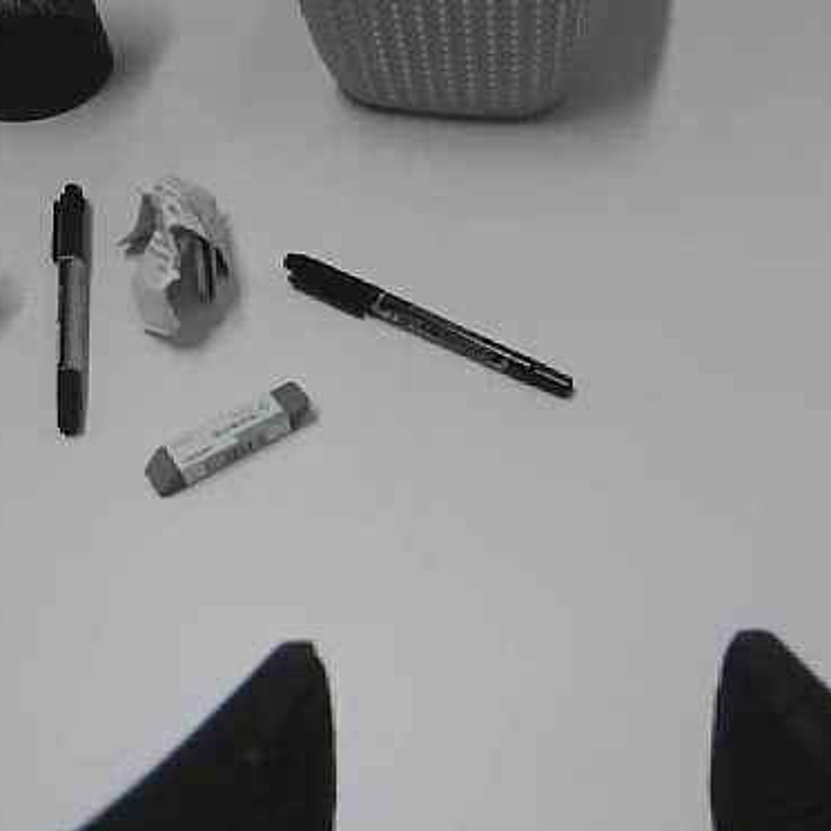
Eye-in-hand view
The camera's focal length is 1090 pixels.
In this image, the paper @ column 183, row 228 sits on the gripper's left.
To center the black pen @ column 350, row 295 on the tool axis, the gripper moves 0.068 meters to the left and 0.040 meters down.
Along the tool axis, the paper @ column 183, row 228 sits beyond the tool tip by 0.339 meters.
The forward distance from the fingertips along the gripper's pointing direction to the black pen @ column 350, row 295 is 0.350 meters.
